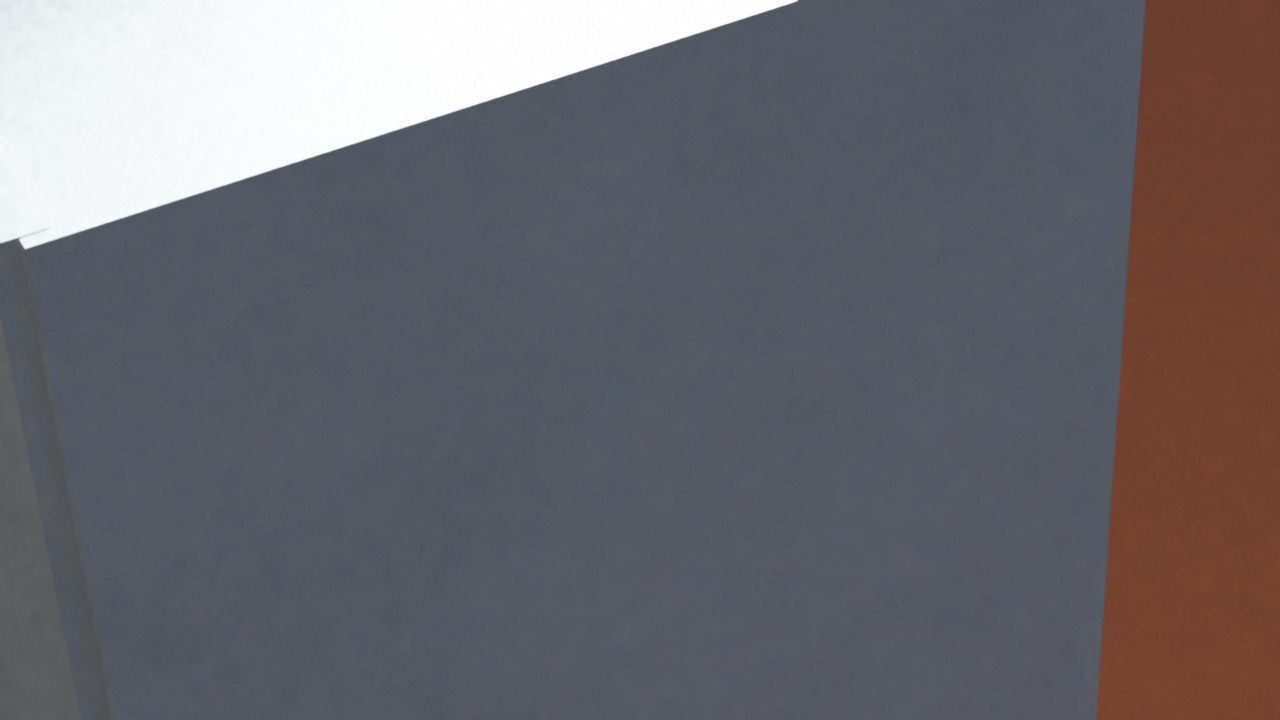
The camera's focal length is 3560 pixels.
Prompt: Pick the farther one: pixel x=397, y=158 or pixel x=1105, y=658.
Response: pixel x=1105, y=658

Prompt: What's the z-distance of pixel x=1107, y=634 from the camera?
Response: 263.9cm

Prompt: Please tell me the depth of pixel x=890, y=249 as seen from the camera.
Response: 81.3cm

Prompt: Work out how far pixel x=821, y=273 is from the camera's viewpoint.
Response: 80.8cm

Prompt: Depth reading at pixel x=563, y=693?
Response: 85.2cm

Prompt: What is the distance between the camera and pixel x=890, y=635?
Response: 89.6cm

